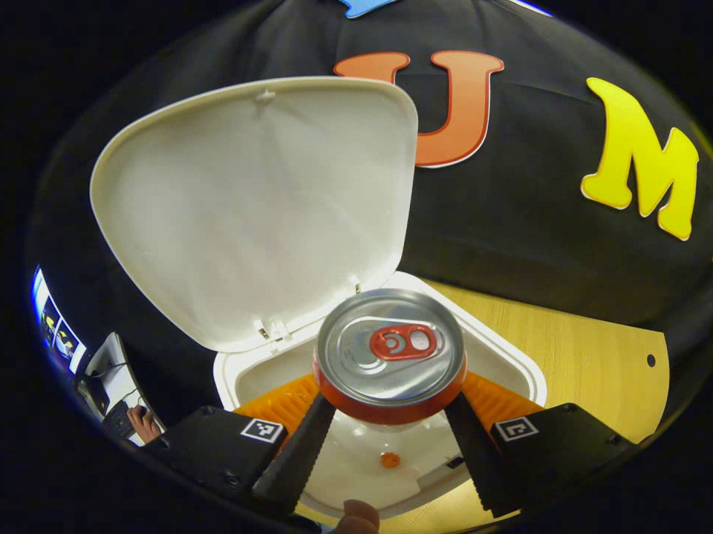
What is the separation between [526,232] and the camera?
1.111 ft

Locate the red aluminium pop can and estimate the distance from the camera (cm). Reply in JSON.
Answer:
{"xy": [390, 355], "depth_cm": 8.7}

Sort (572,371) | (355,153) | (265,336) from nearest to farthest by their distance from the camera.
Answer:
(355,153) < (265,336) < (572,371)

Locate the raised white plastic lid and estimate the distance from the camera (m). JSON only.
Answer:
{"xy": [255, 208], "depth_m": 0.115}

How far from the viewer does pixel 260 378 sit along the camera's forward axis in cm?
15.2

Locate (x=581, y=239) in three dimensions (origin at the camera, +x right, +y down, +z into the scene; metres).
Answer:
(0.394, -0.061, 0.277)

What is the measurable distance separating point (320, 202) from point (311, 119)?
0.06 metres

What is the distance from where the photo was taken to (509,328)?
1.317ft

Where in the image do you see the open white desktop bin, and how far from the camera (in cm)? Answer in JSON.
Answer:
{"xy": [515, 363], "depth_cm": 11.5}

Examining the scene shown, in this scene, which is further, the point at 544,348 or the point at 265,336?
the point at 544,348

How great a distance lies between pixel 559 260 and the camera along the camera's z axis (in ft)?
1.07

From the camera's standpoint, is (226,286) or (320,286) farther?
(320,286)

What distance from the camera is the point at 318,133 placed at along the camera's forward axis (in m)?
0.11

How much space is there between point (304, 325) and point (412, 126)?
0.17 m

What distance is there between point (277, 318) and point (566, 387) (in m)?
0.49

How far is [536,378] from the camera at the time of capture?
101 millimetres

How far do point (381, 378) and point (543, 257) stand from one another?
431mm

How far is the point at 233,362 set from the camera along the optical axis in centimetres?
14.4

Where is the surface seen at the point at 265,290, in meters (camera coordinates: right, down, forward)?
(-0.059, 0.016, 0.145)

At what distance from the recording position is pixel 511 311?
0.43 meters
